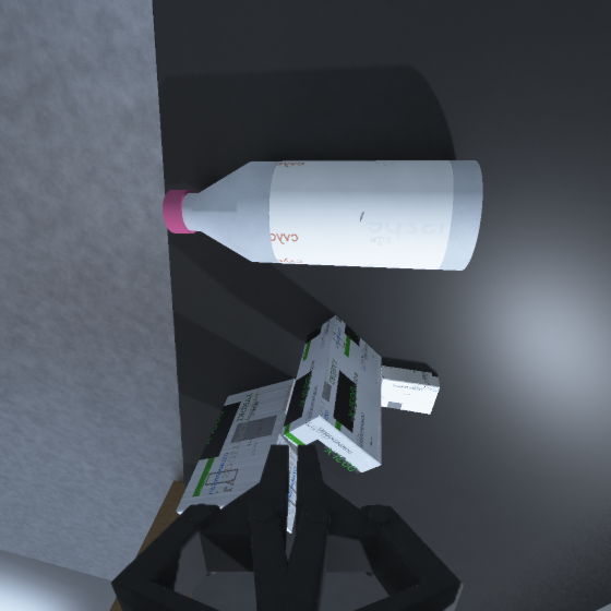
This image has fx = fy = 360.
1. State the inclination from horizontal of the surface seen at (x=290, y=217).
Around 16 deg.
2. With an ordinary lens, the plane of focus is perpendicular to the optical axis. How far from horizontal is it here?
Around 35 deg.
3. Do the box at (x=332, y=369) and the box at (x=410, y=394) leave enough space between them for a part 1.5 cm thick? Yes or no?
No.
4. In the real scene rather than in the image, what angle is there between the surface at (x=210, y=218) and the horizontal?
Around 29 deg.
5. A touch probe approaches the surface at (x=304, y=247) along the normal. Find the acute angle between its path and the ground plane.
Around 73 deg.
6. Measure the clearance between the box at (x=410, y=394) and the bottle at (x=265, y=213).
Around 12.8 cm.
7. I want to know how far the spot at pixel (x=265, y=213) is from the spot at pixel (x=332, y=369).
Around 12.6 cm.
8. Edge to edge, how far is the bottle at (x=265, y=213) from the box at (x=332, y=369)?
Around 7.1 cm.
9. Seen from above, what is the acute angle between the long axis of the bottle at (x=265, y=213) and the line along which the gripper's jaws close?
Around 3 deg.
